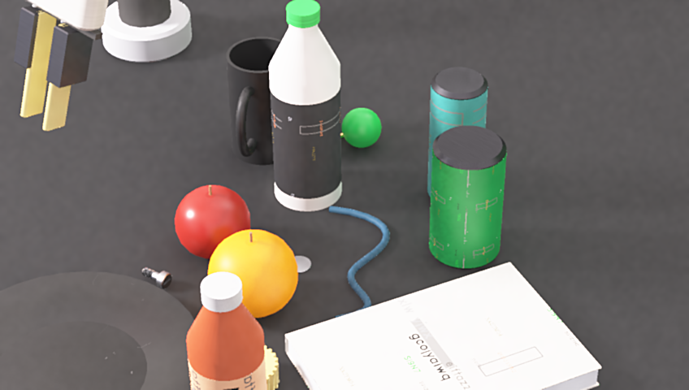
(1) Would you say the can seen at [466, 197] is wider than 0.3 feet? (yes/no)
Solution: no
(2) What distance is the can seen at [466, 197] from the camera at? A rough figure will do. Tell me briefly.
Solution: About 4 feet.
(3) I'd like the distance from the camera to the bolt. A rough figure will do. Answer in a sentence.
Solution: The depth is 4 feet.
(4) What distance is the book from the camera at? A rough figure will do. Tell me briefly.
Solution: Somewhere near 4 feet.
